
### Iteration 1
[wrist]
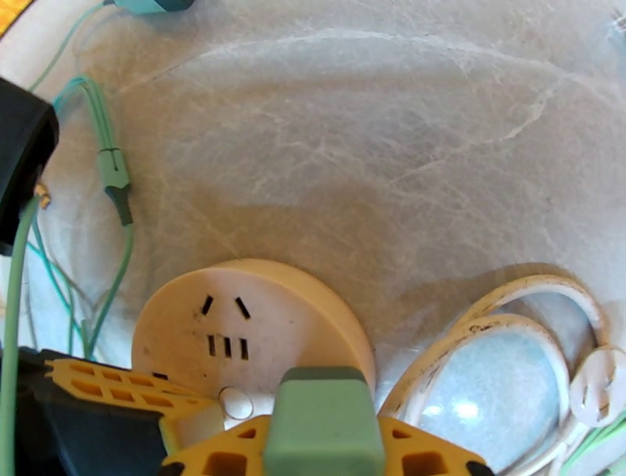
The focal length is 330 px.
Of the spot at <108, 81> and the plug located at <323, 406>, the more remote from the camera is the spot at <108, 81>.
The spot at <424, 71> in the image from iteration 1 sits 11.4 cm from the camera.

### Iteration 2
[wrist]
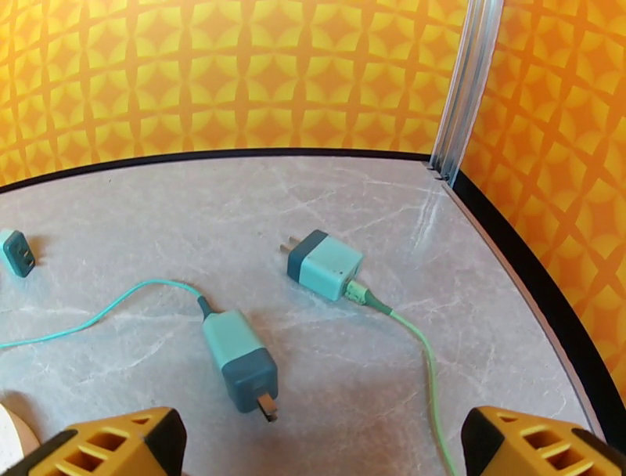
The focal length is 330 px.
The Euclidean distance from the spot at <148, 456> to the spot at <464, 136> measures 51.7 cm.
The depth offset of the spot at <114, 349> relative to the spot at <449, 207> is -18.0 cm.
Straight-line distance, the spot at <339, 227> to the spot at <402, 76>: 25.9 cm.
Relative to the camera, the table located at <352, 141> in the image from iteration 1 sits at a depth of 12.2 cm.
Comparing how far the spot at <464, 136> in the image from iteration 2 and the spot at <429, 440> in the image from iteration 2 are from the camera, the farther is the spot at <464, 136> in the image from iteration 2.
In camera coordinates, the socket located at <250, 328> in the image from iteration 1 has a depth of 10.4 cm.
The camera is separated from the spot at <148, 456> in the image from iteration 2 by 6.3 cm.
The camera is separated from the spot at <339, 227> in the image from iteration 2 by 31.0 cm.
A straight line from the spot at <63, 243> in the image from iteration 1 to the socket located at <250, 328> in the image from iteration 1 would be 14.6 cm long.
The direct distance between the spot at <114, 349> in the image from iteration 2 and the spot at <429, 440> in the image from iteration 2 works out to 21.4 cm.
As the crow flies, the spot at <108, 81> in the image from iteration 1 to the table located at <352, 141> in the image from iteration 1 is 14.9 cm.
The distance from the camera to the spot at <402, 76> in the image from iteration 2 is 39.9 cm.
